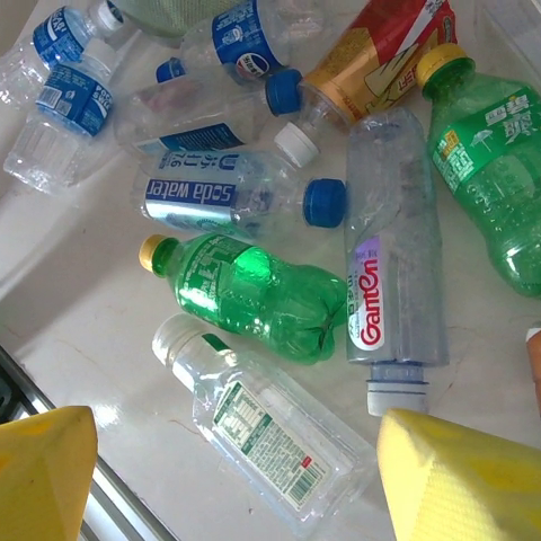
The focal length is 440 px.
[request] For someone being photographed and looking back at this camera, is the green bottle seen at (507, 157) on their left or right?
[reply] Left.
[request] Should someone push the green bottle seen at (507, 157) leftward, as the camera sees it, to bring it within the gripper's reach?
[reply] Yes.
